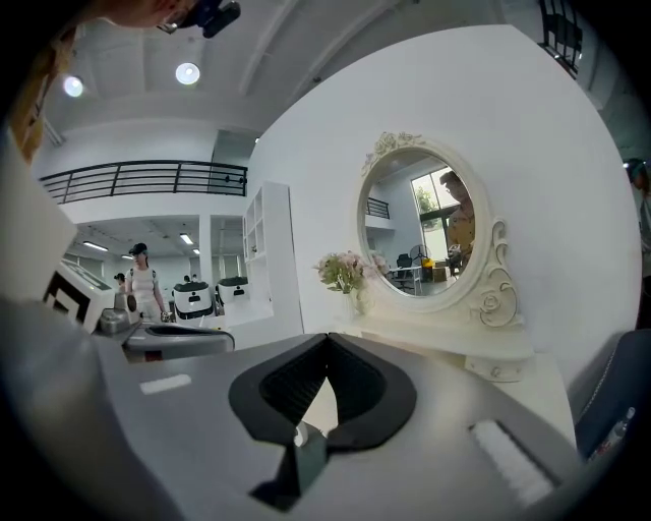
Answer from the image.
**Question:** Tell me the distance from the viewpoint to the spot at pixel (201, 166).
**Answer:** 259.5 centimeters.

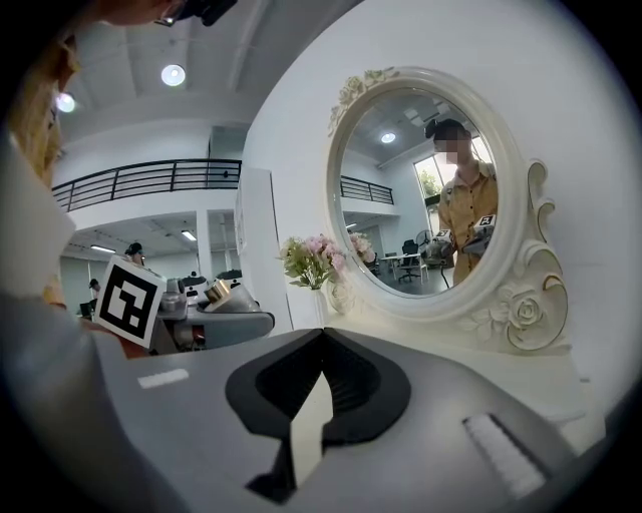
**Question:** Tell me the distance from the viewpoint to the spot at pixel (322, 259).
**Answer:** 45.0 centimeters.

